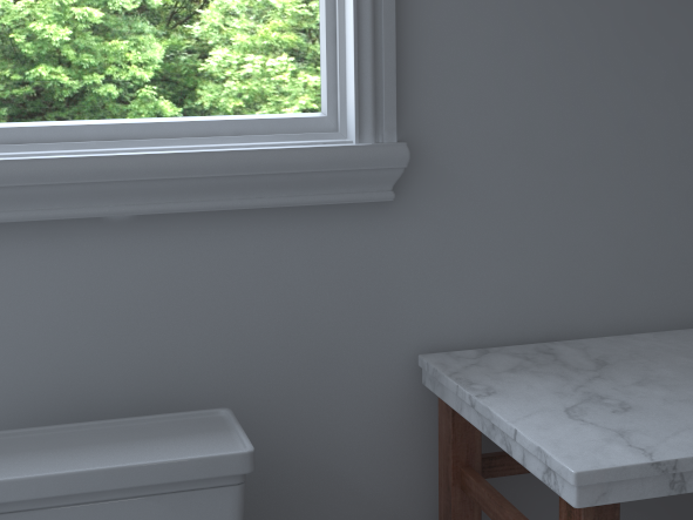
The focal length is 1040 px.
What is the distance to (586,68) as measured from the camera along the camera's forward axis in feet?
5.96

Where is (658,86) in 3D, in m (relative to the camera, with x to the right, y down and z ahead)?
(0.56, -0.31, 1.86)

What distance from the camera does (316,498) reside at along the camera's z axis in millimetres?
1810

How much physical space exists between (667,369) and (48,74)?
41.5 ft

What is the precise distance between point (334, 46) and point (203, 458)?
71cm

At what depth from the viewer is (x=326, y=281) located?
175 centimetres

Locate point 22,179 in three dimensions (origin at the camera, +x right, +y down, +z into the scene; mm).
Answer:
(-482, -120, 1527)

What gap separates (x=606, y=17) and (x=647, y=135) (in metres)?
0.23

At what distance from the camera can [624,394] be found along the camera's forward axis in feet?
5.19

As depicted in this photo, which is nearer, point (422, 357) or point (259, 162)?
point (259, 162)

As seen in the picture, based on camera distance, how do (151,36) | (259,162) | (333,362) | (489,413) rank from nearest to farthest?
(489,413)
(259,162)
(333,362)
(151,36)

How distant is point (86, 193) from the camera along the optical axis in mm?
1570

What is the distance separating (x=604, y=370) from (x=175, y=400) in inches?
27.4

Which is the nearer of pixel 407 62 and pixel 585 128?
pixel 407 62

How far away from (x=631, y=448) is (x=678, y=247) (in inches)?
26.2

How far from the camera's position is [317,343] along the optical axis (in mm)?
1762

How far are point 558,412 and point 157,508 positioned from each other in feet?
1.90

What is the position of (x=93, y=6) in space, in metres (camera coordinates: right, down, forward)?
(-3.33, -3.33, 13.38)

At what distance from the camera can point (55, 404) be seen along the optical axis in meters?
1.65

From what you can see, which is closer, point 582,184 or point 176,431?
point 176,431

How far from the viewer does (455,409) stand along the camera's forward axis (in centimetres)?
167

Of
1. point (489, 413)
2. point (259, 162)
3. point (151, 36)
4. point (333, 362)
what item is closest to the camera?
point (489, 413)

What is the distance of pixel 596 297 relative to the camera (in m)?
1.90
